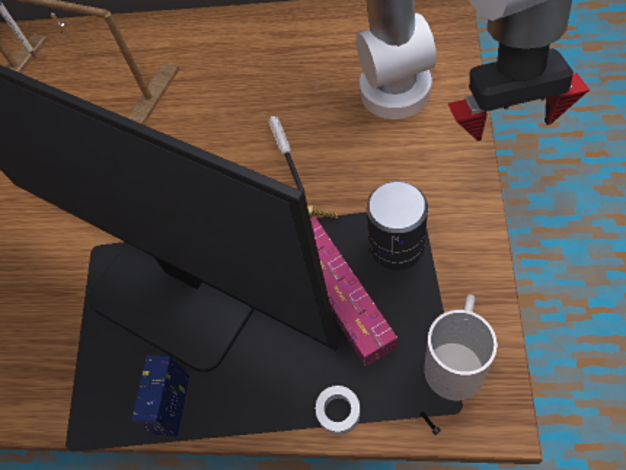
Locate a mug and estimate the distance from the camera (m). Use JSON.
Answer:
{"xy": [459, 351], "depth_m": 0.765}

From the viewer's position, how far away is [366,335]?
2.467 feet

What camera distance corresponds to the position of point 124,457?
151.8 cm

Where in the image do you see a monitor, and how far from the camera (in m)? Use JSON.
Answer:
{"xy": [137, 204], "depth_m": 0.612}

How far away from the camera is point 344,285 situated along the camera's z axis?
78.6 cm

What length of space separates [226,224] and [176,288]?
34.6 centimetres

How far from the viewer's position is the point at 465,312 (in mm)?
681

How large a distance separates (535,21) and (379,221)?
31.8cm

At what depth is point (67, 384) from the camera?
2.641ft

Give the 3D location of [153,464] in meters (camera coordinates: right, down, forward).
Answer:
(-0.381, 0.548, 1.502)

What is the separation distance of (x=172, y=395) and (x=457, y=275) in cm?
38.8

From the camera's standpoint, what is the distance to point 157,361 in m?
0.72

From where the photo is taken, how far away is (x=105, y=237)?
90.7cm

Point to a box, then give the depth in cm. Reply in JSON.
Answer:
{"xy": [353, 303], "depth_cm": 77.3}

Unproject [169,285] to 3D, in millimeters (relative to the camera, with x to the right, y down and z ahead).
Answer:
(-196, 69, 845)

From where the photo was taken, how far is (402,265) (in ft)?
2.67

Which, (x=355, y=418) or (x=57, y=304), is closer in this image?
(x=355, y=418)

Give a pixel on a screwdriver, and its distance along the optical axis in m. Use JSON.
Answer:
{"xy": [284, 147], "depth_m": 0.930}

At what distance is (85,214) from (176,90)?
1.140 ft
